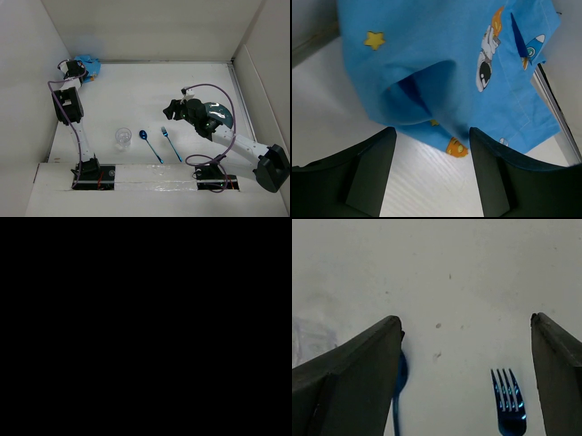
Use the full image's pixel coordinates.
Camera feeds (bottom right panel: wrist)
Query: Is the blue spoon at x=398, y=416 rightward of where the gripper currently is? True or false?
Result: false
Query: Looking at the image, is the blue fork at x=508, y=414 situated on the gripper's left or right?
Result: Aligning the TCP with the blue fork at x=508, y=414 requires a shift to the right.
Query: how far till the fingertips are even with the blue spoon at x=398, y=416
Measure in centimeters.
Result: The approach-axis offset between the TCP and the blue spoon at x=398, y=416 is 2.7 cm.
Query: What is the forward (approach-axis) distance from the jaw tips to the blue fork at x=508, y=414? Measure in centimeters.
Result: Projected onto the approach axis, the distance from the fingertips to the blue fork at x=508, y=414 comes to 1.4 cm.
